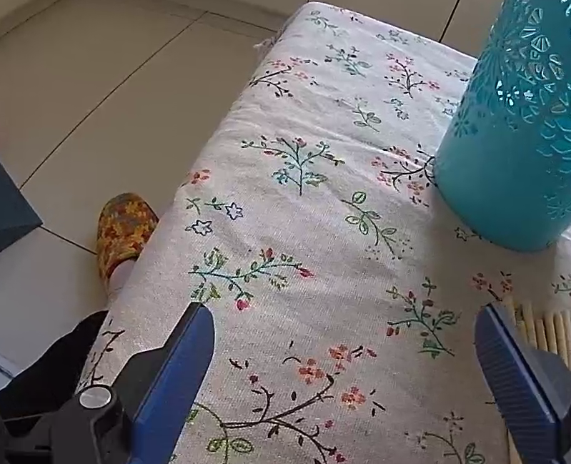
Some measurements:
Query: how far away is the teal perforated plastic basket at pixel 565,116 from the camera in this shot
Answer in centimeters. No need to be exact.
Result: The range from the camera to the teal perforated plastic basket at pixel 565,116 is 17 cm.
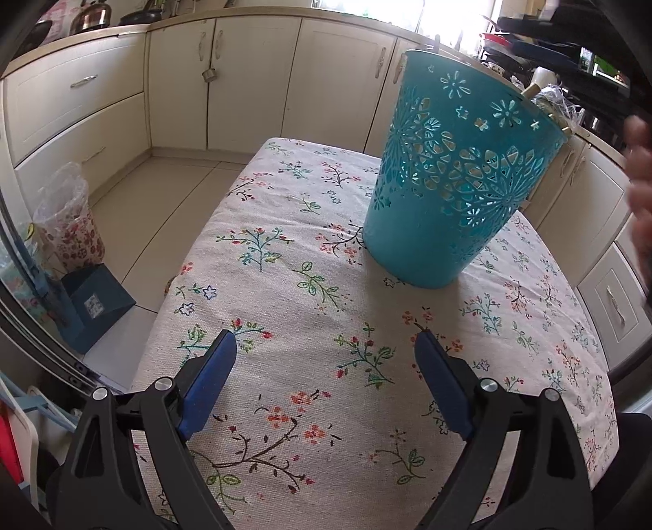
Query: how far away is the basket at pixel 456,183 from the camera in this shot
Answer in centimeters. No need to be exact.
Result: The range from the camera to the basket at pixel 456,183 is 12 cm.
